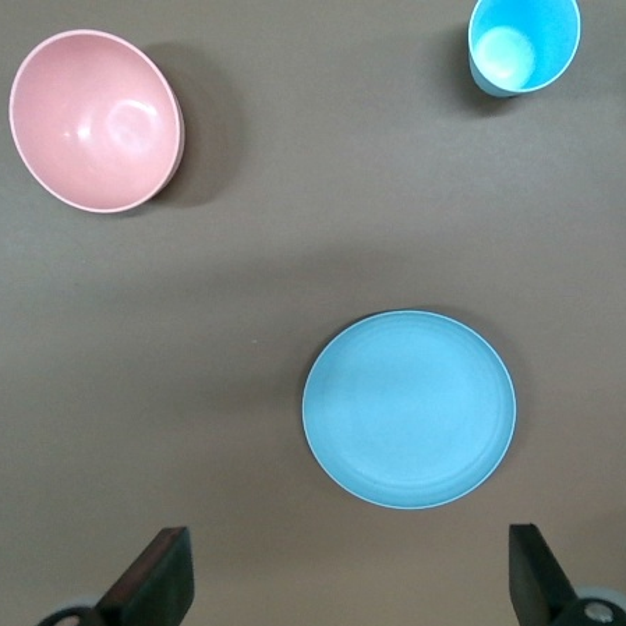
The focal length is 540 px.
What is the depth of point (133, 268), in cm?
50.8
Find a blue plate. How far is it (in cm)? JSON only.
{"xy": [409, 407], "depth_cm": 52.8}
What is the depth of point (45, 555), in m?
0.59
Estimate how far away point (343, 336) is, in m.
0.51
